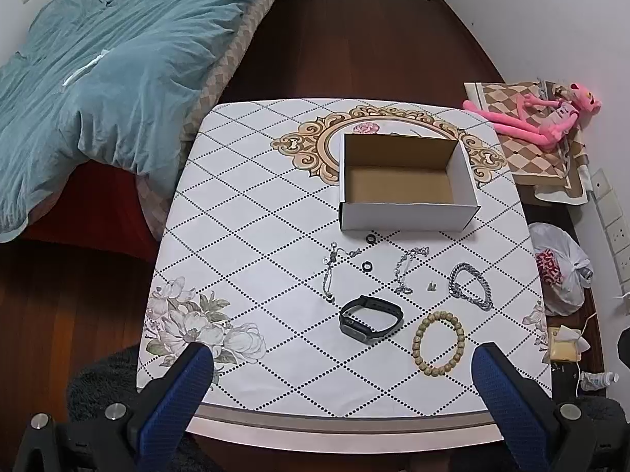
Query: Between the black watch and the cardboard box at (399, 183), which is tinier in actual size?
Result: black watch
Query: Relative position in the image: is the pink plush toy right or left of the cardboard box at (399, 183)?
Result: right
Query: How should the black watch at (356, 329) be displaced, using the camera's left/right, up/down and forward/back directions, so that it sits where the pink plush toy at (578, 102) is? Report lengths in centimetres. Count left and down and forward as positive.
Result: (-71.3, -55.6, 30.3)
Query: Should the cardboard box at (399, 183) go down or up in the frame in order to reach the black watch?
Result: down
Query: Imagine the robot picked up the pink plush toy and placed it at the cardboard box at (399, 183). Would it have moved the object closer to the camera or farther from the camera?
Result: closer
